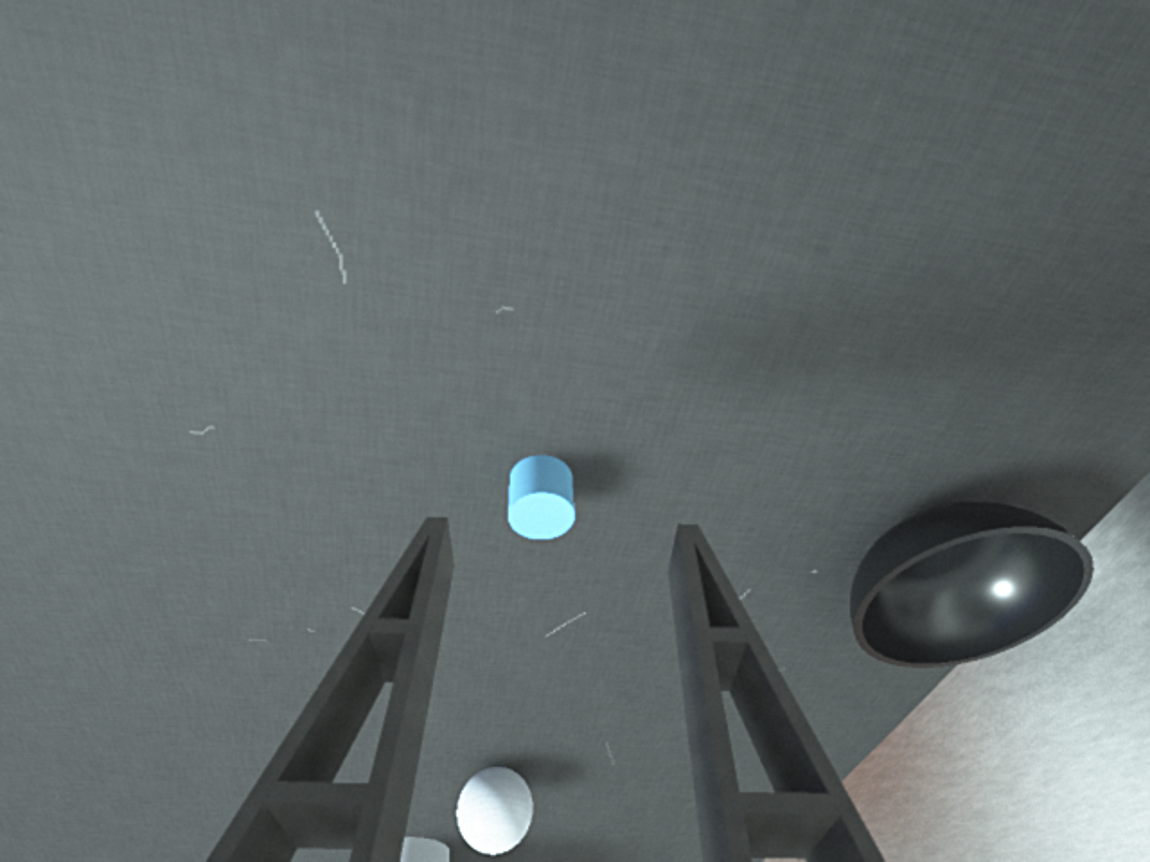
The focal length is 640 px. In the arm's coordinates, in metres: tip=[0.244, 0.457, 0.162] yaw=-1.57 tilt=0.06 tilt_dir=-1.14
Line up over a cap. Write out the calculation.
Cap: pixel (541, 498)
Where the gripper would land: (554, 373)
Error right in the image: about -0.004 m
Error up in the image: about -0.035 m
Image right, in the arm's axes = (cos(yaw), sin(yaw)) = (cos(-1.57), sin(-1.57)) = (0.001, -1.000)
Image up, in the arm's axes = (-sin(yaw), cos(yaw)) = (1.000, 0.001)
Move = error right * image right + error up * image up = -0.004 * (0.001, -1.000) + (-0.035) * (1.000, 0.001) = (-0.035, 0.004) m
New position = tip + move = (0.244, 0.457) + (-0.035, 0.004) = (0.209, 0.461) m
Length of the move = sqrt((-0.035)^2 + 0.004^2) = 0.035 m
Lined up before moving (within 0.02 m)? 0.035 >= 0.02, so no
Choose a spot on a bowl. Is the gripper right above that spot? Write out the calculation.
Bowl: pixel (965, 584)
Where the gripper would land: (554, 373)
Error right in the image: about 0.168 m
Error up in the image: about -0.098 m
Image right, in the arm's axes = (cos(yaw), sin(yaw)) = (cos(-1.57), sin(-1.57)) = (0.001, -1.000)
Image up, in the arm's axes = (-sin(yaw), cos(yaw)) = (1.000, 0.001)
Move = error right * image right + error up * image up = 0.168 * (0.001, -1.000) + (-0.098) * (1.000, 0.001) = (-0.098, -0.168) m
New position = tip + move = (0.244, 0.457) + (-0.098, -0.168) = (0.146, 0.289) m
Length of the move = sqrt((-0.098)^2 + (-0.168)^2) = 0.194 m
Lined up (within 0.02 m)? 0.194 >= 0.02, so no
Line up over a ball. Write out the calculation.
Ball: pixel (495, 810)
Where the gripper would land: (554, 373)
Error right in the image: about -0.028 m
Error up in the image: about -0.247 m
Image right, in the arm's axes = (cos(yaw), sin(yaw)) = (cos(-1.57), sin(-1.57)) = (0.001, -1.000)
Image up, in the arm's axes = (-sin(yaw), cos(yaw)) = (1.000, 0.001)
Move = error right * image right + error up * image up = -0.028 * (0.001, -1.000) + (-0.247) * (1.000, 0.001) = (-0.247, 0.028) m
New position = tip + move = (0.244, 0.457) + (-0.247, 0.028) = (-0.003, 0.485) m
Length of the move = sqrt((-0.247)^2 + 0.028^2) = 0.249 m
Lined up before moving (within 0.02 m)? 0.249 >= 0.02, so no
